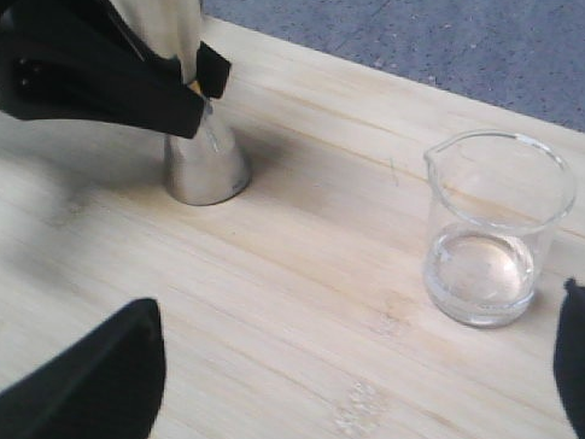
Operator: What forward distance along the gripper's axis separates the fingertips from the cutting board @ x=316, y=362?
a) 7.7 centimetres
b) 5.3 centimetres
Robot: a
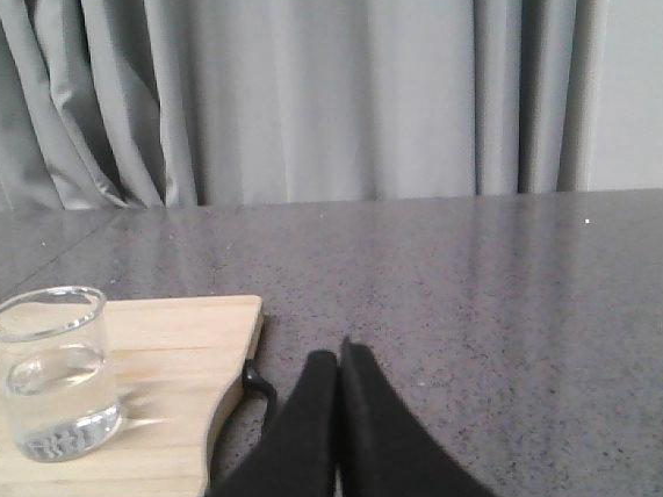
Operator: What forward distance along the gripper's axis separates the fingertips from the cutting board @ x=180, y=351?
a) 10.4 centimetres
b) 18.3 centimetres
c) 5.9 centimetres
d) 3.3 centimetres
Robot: b
